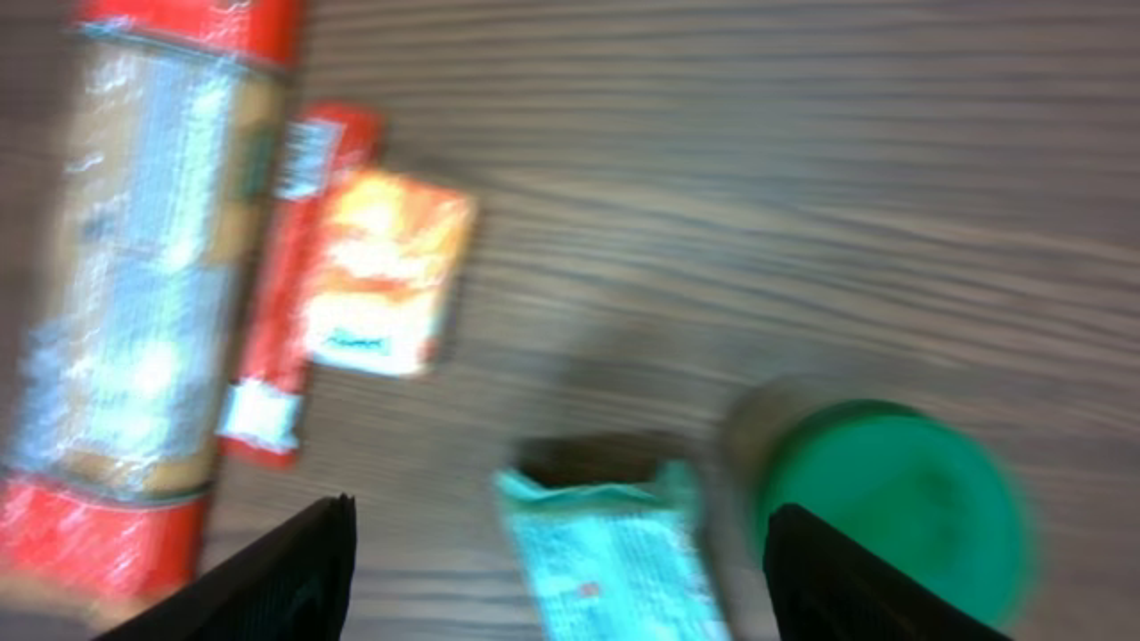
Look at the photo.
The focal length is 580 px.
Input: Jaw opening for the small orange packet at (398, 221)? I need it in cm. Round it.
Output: 5 centimetres
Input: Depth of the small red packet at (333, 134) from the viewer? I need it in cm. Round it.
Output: 24 centimetres
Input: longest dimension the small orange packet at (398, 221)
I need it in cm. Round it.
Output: 8 centimetres
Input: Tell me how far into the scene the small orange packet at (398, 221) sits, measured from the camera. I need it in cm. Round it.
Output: 22 centimetres
